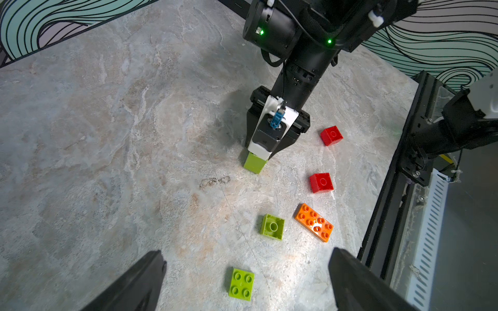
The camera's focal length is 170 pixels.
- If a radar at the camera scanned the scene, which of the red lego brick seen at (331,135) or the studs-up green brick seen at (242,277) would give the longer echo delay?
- The red lego brick.
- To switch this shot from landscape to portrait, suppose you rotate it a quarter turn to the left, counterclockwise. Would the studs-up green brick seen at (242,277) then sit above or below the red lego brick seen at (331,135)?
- Below.
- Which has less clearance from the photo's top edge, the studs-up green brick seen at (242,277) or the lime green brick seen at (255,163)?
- The lime green brick.
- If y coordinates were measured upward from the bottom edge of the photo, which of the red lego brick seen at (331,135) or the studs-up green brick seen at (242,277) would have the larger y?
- The red lego brick.
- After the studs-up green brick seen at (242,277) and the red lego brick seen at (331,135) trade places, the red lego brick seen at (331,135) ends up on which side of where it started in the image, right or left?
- Left.
